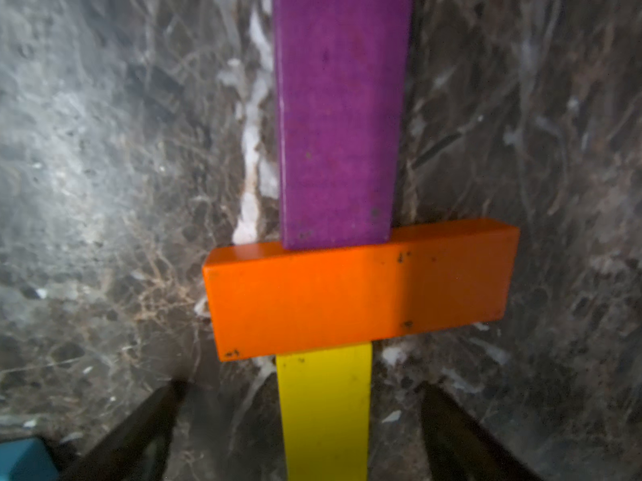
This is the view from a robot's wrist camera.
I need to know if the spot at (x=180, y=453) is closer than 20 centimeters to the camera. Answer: yes
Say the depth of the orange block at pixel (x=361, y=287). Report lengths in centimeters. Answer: Its depth is about 7.7 centimeters.
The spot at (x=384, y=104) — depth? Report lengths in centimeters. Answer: Depth: 6.4 centimeters.
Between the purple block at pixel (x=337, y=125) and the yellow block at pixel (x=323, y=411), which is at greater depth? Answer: Looks like the yellow block.
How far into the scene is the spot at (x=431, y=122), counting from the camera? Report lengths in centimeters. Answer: 8.2 centimeters from the camera.
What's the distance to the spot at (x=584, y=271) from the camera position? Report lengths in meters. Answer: Roughly 0.112 meters from the viewpoint.
